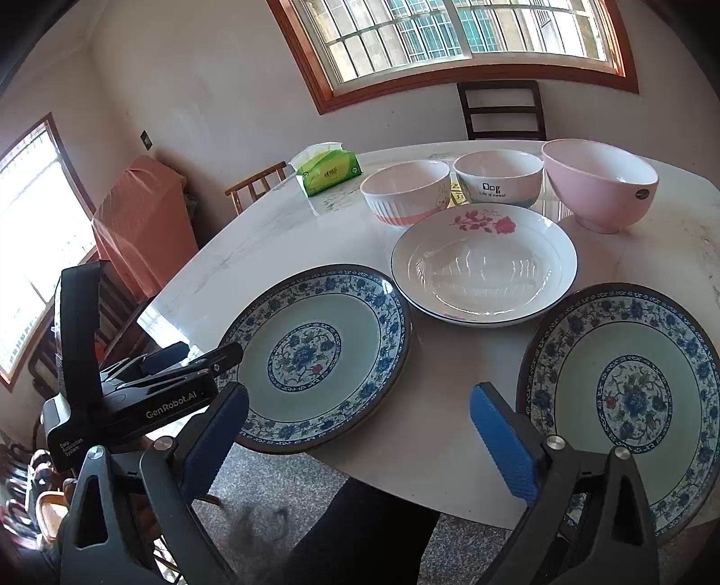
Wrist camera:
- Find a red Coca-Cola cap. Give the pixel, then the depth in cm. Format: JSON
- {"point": null, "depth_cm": null}
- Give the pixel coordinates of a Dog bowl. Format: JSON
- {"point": [497, 180]}
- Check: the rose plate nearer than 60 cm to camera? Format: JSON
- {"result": true}
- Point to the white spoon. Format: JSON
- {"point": null}
